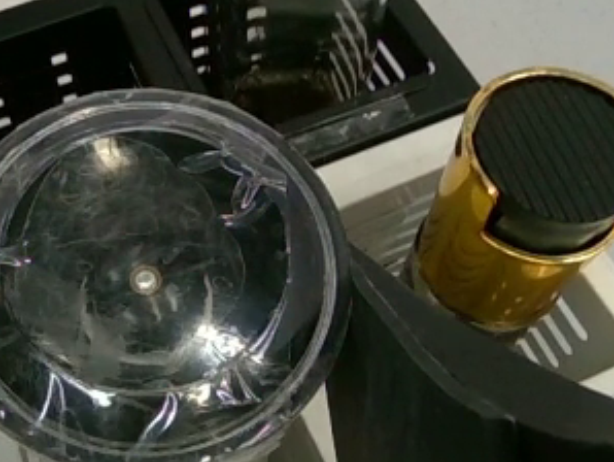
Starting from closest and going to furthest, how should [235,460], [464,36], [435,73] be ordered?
1. [235,460]
2. [435,73]
3. [464,36]

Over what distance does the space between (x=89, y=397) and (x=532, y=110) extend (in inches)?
5.09

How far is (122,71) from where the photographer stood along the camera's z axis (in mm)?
303

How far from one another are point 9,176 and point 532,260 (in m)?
0.127

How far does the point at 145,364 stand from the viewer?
0.364 feet

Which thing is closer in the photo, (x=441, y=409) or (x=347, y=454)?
(x=441, y=409)

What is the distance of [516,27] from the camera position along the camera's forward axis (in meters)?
0.467

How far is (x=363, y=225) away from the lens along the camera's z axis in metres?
0.266

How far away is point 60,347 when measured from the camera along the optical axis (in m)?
0.109

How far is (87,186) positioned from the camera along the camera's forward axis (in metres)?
0.119

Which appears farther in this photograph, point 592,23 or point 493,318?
point 592,23

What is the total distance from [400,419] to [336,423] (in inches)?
1.52

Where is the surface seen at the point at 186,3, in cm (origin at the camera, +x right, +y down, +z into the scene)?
(-4.7, -8.8, 30.5)

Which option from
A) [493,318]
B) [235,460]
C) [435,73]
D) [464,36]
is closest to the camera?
[235,460]

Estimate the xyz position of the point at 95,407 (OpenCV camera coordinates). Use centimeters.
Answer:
(-2.8, 2.4, 10.7)

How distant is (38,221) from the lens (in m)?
0.116

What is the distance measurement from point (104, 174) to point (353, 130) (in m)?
0.158

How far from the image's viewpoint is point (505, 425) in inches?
2.84

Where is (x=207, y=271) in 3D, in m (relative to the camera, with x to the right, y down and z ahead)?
(-0.015, 0.006, 0.118)

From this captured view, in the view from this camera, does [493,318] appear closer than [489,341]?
No

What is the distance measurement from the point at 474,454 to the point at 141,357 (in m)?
0.051

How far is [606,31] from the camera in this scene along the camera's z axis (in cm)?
46.9

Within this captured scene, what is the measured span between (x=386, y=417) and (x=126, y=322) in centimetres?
3.7
